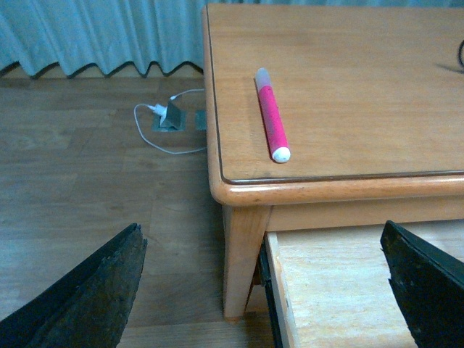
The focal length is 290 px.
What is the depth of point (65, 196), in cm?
84.4
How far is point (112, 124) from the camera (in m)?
1.06
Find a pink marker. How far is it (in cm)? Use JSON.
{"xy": [272, 115], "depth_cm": 26.6}
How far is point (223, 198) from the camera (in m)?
0.23
